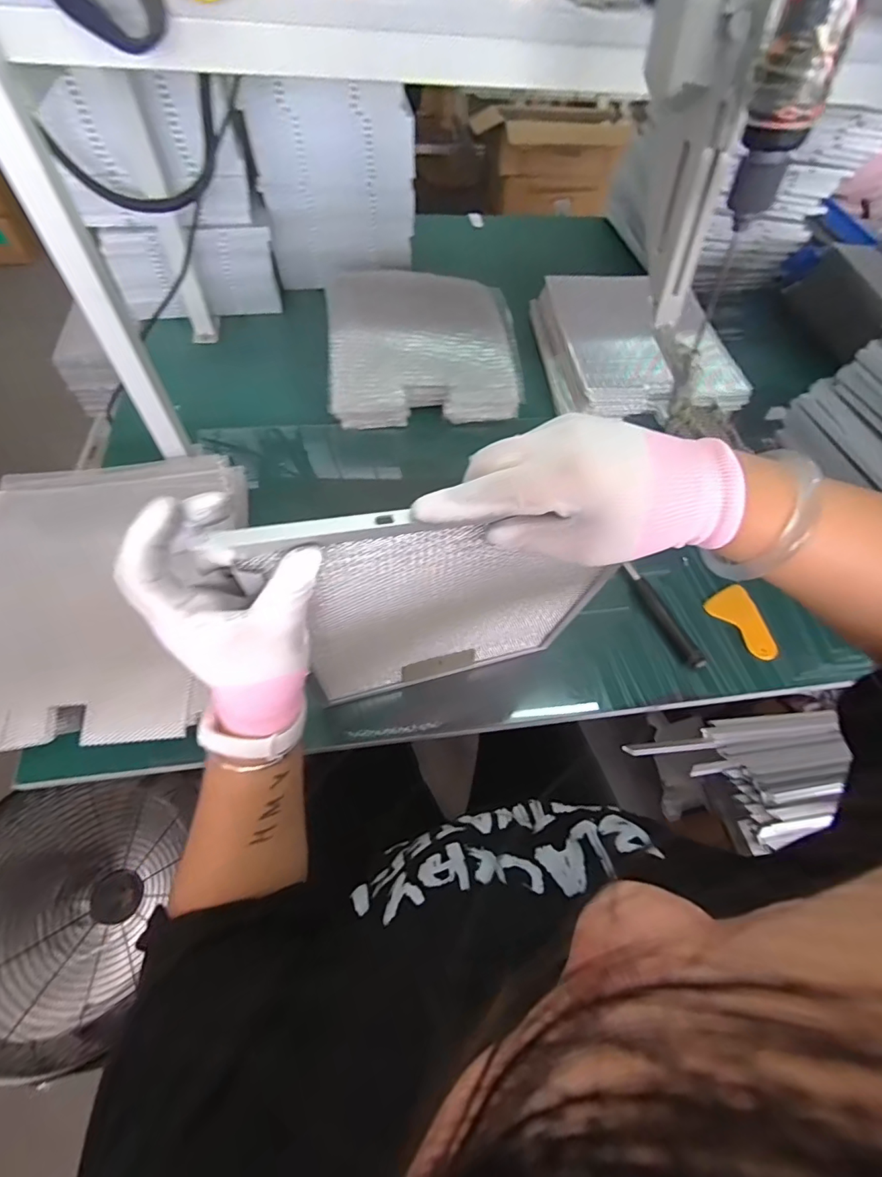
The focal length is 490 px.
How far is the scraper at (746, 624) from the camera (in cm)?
65.0
